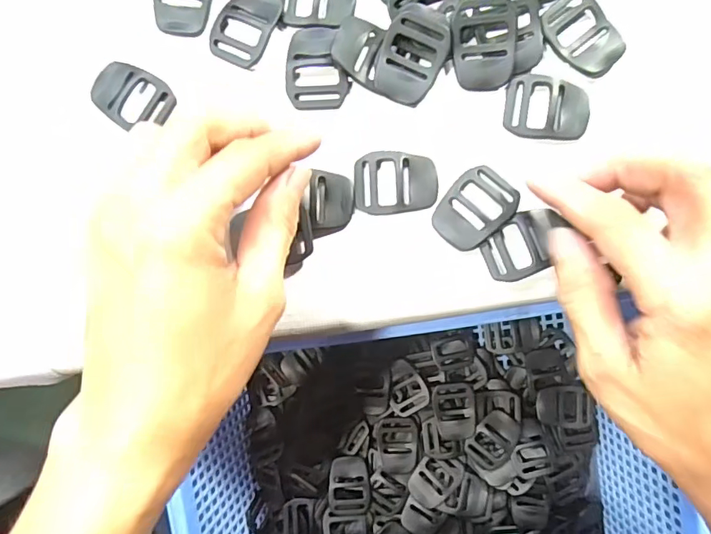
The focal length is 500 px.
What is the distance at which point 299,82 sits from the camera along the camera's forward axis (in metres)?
0.236

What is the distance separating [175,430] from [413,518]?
0.808 feet

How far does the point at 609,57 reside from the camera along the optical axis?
22.6 centimetres

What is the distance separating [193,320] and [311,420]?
22.6 cm

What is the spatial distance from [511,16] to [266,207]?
0.140m

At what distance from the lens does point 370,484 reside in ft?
1.146

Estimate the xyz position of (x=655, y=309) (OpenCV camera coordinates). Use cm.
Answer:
(10.4, 1.5, 17.2)

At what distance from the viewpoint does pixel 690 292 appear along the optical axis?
0.545 ft

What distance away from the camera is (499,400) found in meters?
0.351

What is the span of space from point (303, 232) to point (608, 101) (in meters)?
1.325

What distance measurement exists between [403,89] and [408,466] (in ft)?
0.836

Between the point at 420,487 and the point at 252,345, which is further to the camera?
the point at 420,487

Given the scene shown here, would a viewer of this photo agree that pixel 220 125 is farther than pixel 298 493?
No

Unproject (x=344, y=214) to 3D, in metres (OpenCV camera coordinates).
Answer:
(-0.005, -0.024, 0.227)

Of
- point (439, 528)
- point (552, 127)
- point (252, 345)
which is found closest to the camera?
point (252, 345)

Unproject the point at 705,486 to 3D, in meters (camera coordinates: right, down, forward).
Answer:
(0.125, 0.079, 0.177)

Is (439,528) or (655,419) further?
(439,528)

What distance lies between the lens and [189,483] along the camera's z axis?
30.0cm

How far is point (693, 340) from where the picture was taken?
165mm

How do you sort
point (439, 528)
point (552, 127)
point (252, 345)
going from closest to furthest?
point (252, 345) < point (552, 127) < point (439, 528)

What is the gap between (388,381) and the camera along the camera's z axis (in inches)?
13.70

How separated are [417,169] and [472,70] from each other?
5.5 centimetres

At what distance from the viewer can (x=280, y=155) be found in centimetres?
18.0
